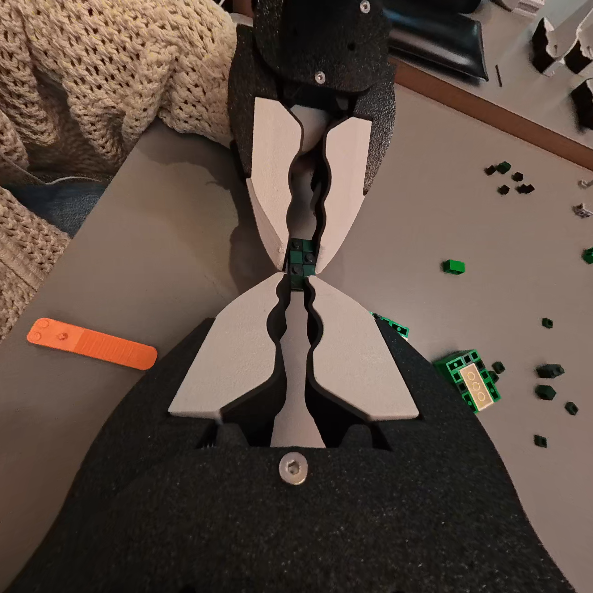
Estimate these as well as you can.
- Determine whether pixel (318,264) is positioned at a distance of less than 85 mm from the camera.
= No
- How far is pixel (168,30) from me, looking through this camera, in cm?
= 16.3
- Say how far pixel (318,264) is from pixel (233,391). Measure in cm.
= 10.4
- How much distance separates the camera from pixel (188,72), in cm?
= 17.8
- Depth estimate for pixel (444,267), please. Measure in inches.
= 9.3
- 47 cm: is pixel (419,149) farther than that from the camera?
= No
